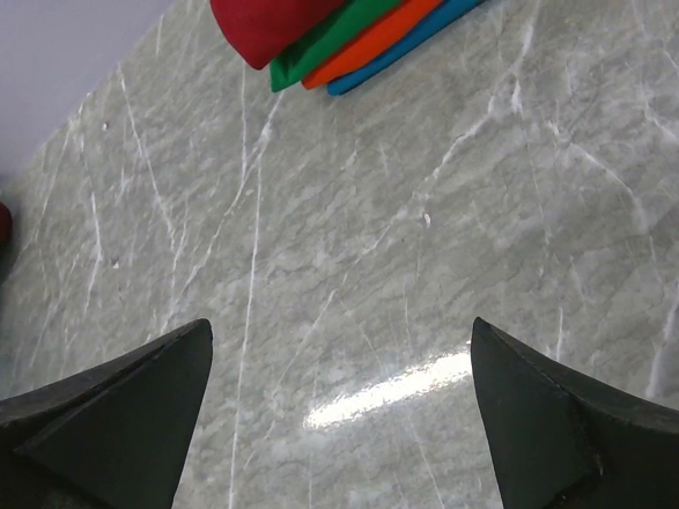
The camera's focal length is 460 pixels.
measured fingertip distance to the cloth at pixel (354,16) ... 9.5 inches
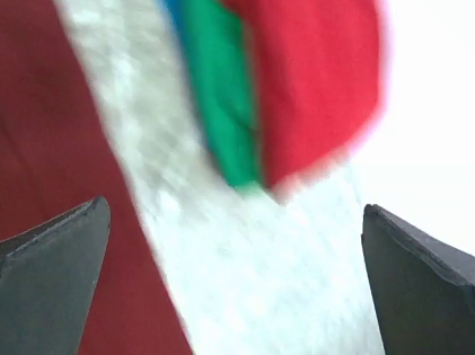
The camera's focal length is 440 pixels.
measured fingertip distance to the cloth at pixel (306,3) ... 10.1 inches
